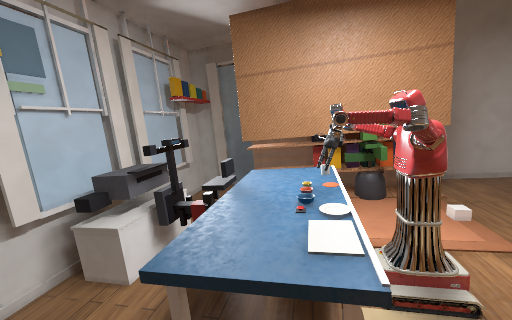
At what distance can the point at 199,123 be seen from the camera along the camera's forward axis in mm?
5026

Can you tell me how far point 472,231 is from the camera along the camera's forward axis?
2.276m

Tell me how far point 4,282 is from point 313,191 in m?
2.631

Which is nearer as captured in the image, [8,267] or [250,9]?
[8,267]

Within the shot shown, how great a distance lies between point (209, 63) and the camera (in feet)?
14.949

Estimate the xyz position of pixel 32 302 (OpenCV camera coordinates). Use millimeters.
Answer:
(-1935, 1234, 1923)

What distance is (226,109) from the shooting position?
4758mm

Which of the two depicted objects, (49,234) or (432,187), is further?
(49,234)

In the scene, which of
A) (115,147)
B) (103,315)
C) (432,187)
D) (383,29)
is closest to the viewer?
(432,187)

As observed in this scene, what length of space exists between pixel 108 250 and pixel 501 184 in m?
5.440

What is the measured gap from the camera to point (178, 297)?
1.006m

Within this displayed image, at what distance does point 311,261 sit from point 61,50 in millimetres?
3016

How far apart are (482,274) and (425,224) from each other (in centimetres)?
87.0

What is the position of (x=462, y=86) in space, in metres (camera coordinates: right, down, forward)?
(3.495, -1.244, 3.759)

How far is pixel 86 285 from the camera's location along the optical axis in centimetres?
207.6

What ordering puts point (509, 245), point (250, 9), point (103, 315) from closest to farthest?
point (103, 315)
point (509, 245)
point (250, 9)

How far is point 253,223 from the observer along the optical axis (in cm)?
127.6

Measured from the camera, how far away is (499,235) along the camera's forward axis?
2208 millimetres

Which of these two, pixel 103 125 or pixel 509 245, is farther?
pixel 103 125

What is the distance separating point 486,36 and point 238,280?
5.253 m

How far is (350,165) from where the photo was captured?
3553 millimetres

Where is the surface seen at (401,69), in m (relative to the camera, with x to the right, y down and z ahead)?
(1.974, -1.228, 3.013)

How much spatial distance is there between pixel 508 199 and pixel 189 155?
4.915 meters
